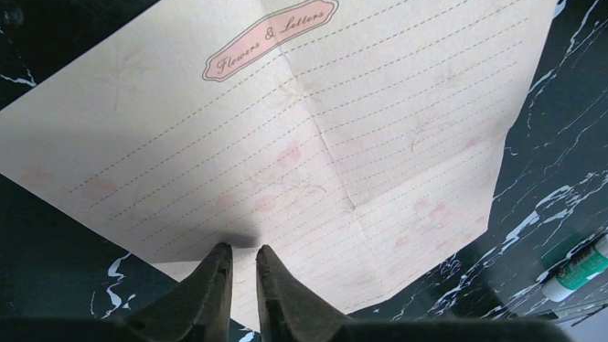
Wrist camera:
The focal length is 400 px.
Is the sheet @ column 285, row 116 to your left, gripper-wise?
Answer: No.
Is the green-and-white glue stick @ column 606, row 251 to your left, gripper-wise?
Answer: No.
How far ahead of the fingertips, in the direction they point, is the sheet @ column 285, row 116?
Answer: About 0.007m.
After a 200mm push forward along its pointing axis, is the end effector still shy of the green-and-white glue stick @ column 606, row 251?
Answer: No.
